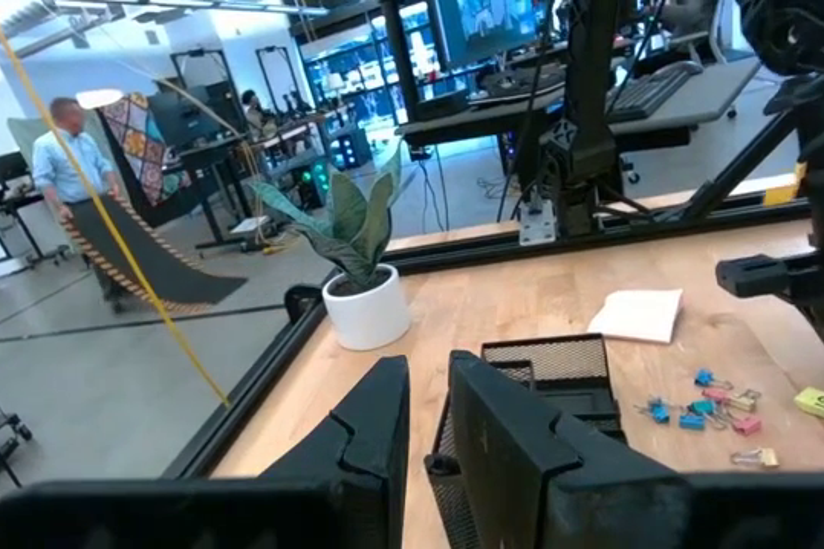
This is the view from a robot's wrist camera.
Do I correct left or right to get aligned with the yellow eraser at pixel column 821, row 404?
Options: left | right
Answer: right
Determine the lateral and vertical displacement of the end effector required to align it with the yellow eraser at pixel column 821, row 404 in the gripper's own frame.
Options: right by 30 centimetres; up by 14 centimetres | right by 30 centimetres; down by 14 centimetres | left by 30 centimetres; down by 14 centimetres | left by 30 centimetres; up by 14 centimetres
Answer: right by 30 centimetres; down by 14 centimetres
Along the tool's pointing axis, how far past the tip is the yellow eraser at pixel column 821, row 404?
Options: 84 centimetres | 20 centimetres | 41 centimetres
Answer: 20 centimetres
